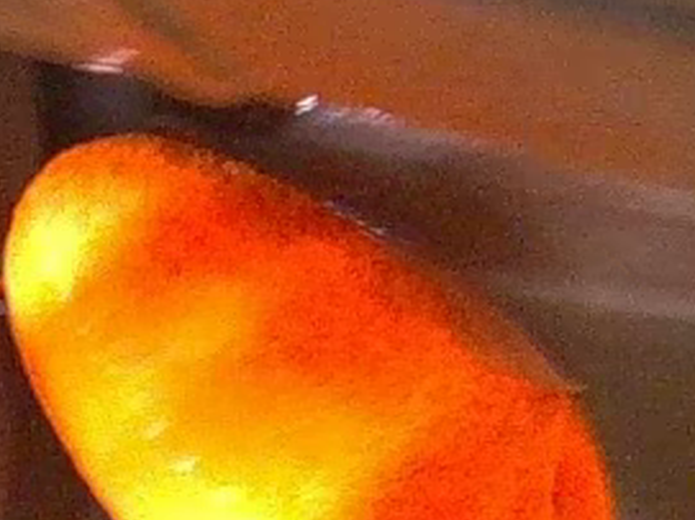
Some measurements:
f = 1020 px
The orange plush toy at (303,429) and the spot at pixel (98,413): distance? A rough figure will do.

~2 centimetres

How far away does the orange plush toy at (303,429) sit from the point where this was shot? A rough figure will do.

~9 centimetres

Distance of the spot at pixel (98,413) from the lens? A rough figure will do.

~9 centimetres

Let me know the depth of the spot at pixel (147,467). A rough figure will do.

~9 centimetres

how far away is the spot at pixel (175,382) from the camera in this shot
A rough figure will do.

~9 centimetres

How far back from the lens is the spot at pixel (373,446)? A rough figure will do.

~9 centimetres

